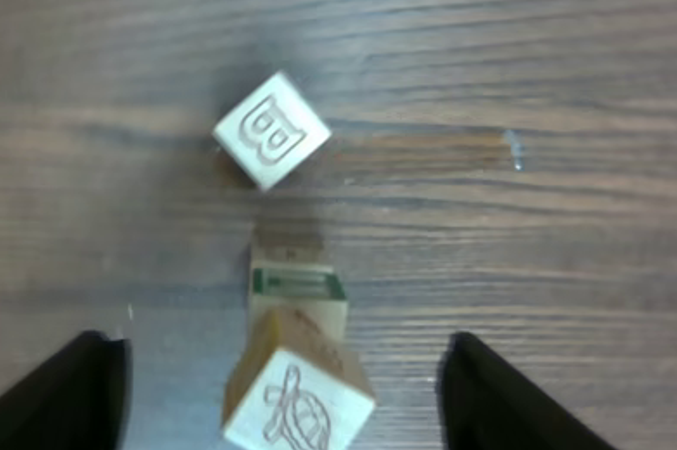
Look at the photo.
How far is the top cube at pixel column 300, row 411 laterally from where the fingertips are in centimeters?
Right by 1.0cm
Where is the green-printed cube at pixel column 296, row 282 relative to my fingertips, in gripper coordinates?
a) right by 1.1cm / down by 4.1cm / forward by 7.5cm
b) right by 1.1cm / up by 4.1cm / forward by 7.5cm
a
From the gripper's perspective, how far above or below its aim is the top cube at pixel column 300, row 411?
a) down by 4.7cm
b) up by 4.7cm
a
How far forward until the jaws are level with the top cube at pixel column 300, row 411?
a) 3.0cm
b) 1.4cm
a
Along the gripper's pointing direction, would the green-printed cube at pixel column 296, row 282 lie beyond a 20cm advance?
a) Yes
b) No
b
